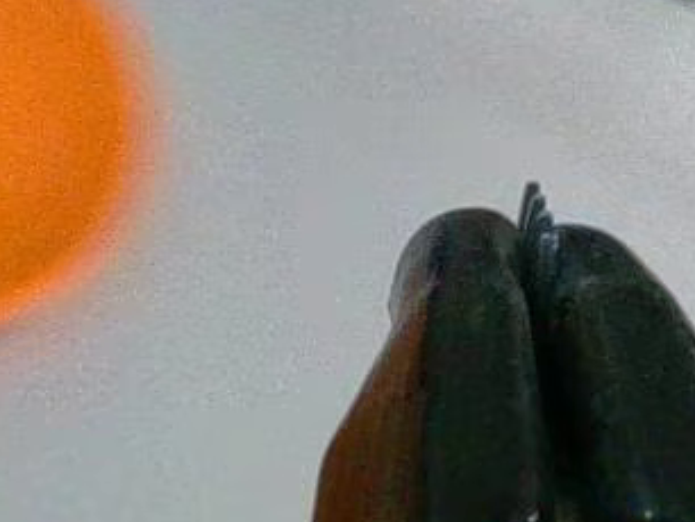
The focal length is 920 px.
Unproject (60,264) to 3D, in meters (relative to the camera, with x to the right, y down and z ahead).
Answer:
(-0.053, 0.000, 0.180)

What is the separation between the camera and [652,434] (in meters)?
0.062

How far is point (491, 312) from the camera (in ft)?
0.236

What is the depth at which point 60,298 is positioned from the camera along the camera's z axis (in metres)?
0.184

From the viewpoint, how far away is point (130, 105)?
0.741ft

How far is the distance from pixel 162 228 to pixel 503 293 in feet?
0.478

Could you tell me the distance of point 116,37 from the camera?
249 mm

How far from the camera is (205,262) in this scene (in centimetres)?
20.7

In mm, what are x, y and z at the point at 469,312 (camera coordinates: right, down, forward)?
(10, 4, 72)

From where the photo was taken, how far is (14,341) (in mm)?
172

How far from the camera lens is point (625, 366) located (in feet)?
0.218

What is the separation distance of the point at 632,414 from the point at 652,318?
0.45 inches

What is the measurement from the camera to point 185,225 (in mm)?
213

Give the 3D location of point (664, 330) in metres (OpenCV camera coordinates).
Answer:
(0.025, 0.005, 0.070)
